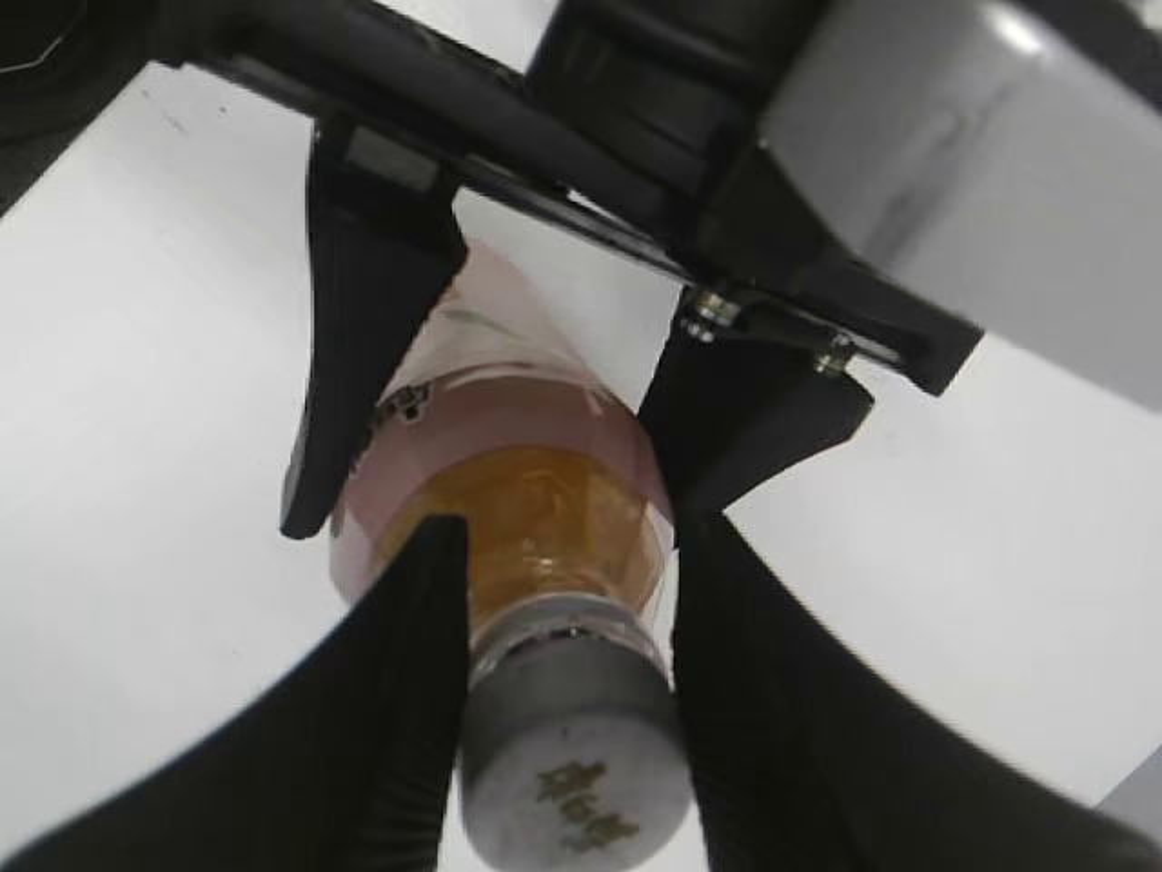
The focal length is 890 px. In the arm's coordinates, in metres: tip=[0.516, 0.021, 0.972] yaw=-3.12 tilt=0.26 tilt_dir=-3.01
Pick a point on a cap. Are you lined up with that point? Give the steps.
Cap: at (572, 772)
Spot straight below the gripper: (576, 590)
Offset right in the image ≈ -0.008 m
Offset up in the image ≈ -0.005 m
Image right, in the arm's axes = (cos(yaw), sin(yaw)) = (cos(-3.12), sin(-3.12)) = (-1.000, -0.022)
Image up, in the arm's axes = (-sin(yaw), cos(yaw)) = (0.022, -1.000)
Move = offset right * image right + offset up * image up = -0.008 * (-1.000, -0.022) + (-0.005) * (0.022, -1.000) = (0.008, 0.005) m
Target = tip + move = (0.516, 0.021) + (0.008, 0.005) = (0.524, 0.026) m
Distance to move = sqrt(0.008^2 + 0.005^2) = 0.009 m
Lined up (within 0.02 m)? 0.009 < 0.02, so yes
